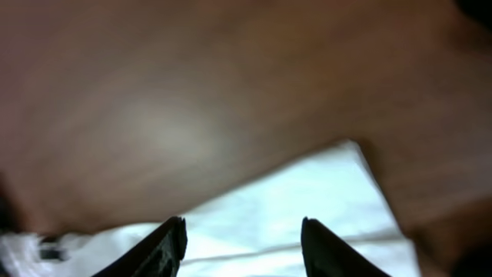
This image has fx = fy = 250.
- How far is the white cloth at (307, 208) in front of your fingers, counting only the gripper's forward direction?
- 11.9 cm
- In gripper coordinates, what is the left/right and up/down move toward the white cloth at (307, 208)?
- right by 6.1 cm, down by 9.1 cm
